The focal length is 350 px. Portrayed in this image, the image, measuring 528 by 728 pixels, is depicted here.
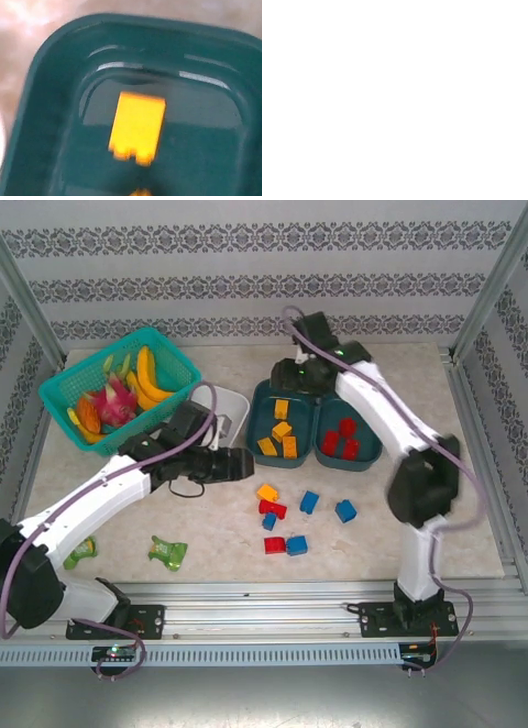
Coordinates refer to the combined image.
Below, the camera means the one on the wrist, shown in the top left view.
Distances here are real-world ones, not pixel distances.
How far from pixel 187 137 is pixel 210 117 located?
0.88 inches

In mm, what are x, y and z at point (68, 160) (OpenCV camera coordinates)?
(-50, 51, 273)

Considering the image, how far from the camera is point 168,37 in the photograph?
0.23 meters

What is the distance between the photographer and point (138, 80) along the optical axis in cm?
27.7

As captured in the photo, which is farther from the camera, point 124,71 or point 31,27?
point 31,27

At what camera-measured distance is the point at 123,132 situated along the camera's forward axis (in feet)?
0.78

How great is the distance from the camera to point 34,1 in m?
0.31

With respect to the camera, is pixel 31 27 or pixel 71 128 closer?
pixel 71 128

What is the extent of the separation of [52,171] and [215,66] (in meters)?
0.14

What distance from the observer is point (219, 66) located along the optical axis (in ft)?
0.81

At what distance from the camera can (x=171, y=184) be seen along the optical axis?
0.856 ft

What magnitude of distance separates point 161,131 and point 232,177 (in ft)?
0.20

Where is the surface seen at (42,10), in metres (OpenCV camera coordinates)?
(-0.078, -0.077, 0.303)

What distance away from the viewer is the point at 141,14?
0.952ft

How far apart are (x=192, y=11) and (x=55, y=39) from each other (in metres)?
0.12

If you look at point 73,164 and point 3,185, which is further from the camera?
point 73,164

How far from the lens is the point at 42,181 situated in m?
0.26
